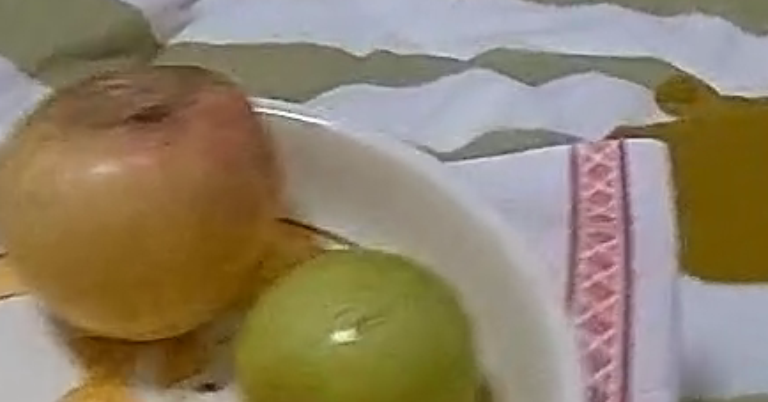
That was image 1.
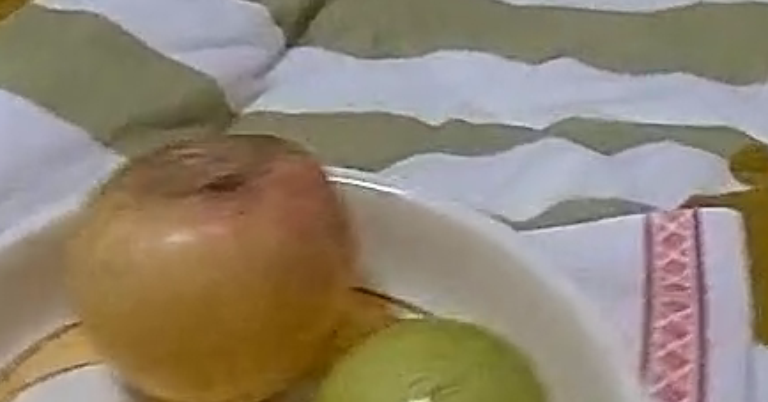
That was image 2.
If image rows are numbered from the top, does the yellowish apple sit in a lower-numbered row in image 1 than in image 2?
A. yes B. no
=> A. yes
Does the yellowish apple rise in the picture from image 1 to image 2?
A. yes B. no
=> B. no
